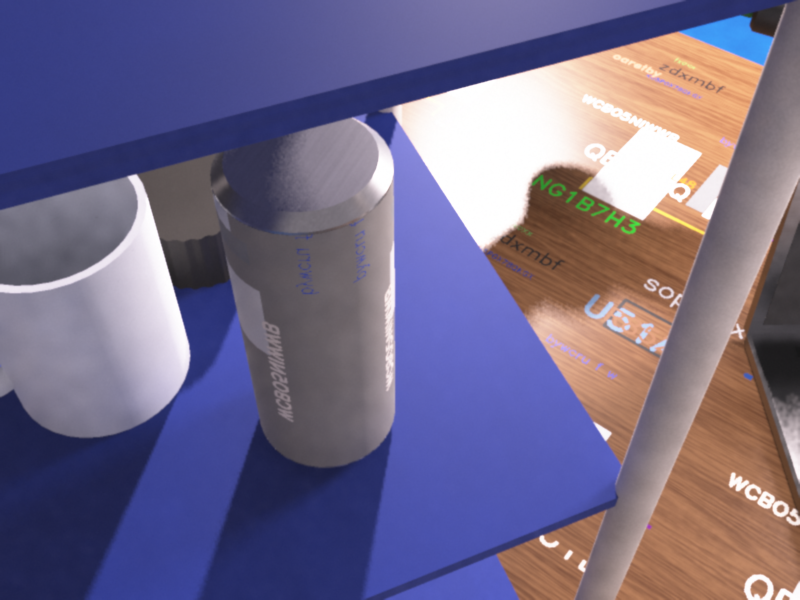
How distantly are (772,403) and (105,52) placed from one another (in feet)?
1.842

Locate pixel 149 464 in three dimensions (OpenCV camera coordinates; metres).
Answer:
(-0.095, 0.063, 0.357)

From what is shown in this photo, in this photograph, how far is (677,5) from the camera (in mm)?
177

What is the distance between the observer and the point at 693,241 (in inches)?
29.08

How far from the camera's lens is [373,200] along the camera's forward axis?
262 millimetres

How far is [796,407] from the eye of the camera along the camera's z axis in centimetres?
62.4

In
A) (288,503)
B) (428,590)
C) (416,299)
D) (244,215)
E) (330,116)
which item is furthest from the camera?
(428,590)

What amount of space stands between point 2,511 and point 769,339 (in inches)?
20.37

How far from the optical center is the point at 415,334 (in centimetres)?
39.7

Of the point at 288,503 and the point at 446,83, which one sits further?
the point at 288,503

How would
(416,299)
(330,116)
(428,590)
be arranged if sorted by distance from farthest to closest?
(428,590), (416,299), (330,116)

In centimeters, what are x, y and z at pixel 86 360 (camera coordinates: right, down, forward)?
(-11.0, 2.1, 32.9)

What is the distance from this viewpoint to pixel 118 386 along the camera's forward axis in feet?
1.138

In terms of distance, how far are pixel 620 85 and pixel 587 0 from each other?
0.725 m

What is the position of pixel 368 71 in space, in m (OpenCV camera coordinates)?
(-0.005, -0.040, 0.162)

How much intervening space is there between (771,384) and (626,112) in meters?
0.310

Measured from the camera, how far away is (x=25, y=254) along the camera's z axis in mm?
366

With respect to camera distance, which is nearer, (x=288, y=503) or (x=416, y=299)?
(x=288, y=503)

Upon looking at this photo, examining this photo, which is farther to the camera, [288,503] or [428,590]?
[428,590]

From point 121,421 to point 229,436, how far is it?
0.137 feet

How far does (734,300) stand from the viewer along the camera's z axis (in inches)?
9.99

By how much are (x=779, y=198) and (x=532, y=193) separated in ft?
1.814

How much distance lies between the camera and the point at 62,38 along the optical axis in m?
0.168
